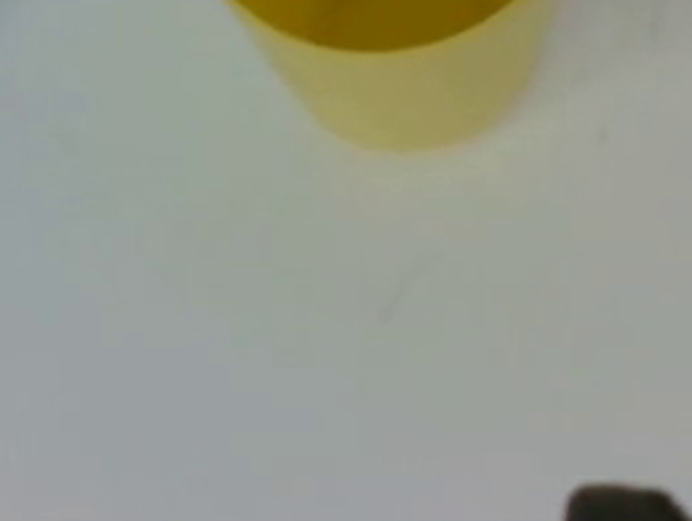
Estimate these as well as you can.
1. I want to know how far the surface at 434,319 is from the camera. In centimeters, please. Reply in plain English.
From where the picture was taken, the surface at 434,319 is about 38.3 centimeters away.
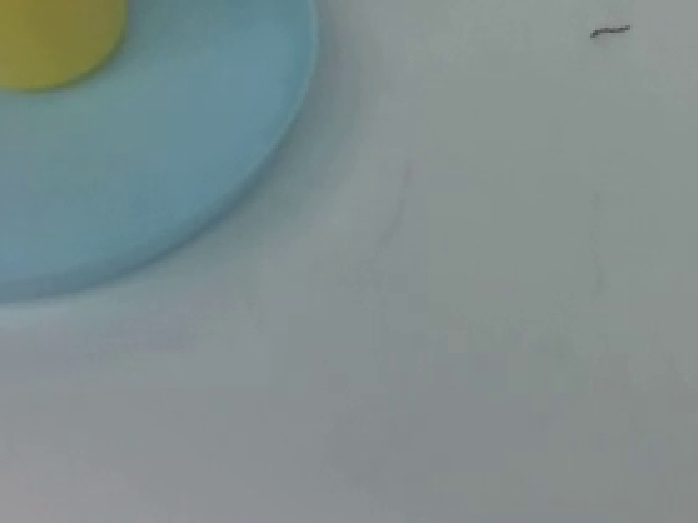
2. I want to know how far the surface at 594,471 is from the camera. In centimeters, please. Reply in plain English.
From where the picture was taken, the surface at 594,471 is about 37.3 centimeters away.
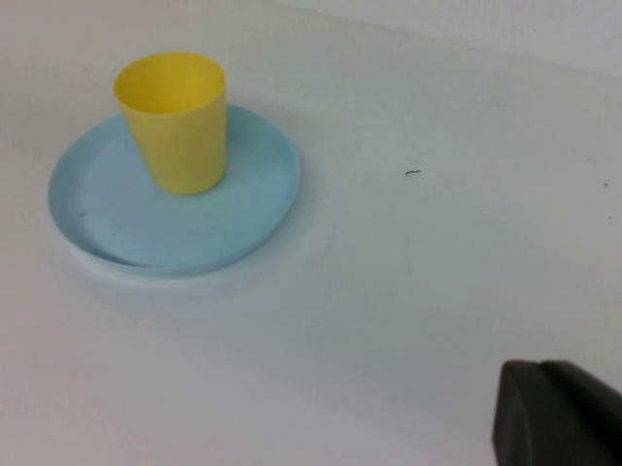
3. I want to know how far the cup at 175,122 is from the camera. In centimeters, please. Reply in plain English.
From where the picture was taken, the cup at 175,122 is about 38.8 centimeters away.
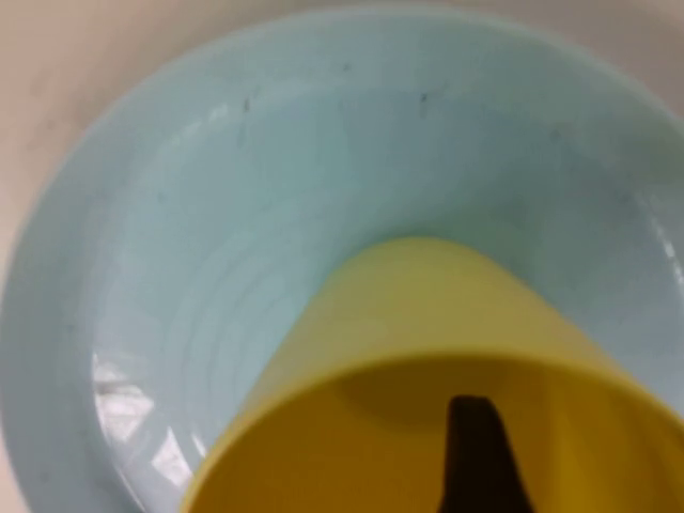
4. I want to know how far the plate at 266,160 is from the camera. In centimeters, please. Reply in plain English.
From where the picture was taken, the plate at 266,160 is about 18.3 centimeters away.
